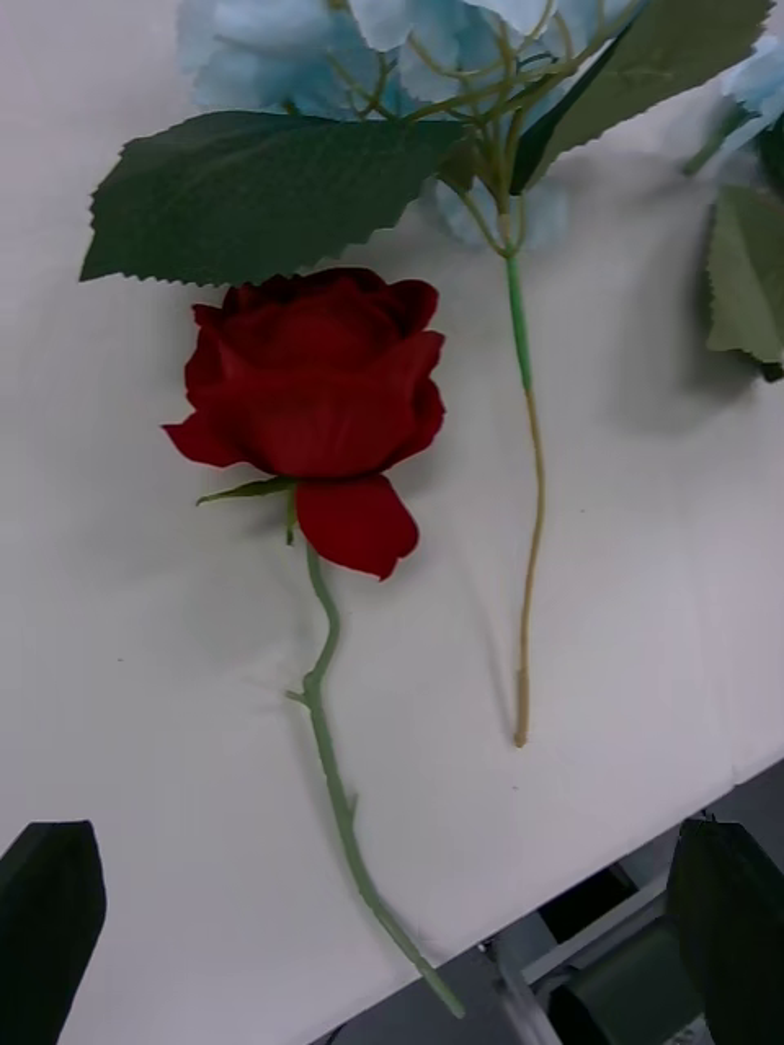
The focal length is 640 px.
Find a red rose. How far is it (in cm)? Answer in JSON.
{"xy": [330, 386], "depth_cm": 16.7}
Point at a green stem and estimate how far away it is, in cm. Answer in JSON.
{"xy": [343, 810], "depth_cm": 25.8}
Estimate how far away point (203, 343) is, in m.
0.202
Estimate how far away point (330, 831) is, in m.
0.258
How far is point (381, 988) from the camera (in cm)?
27.4
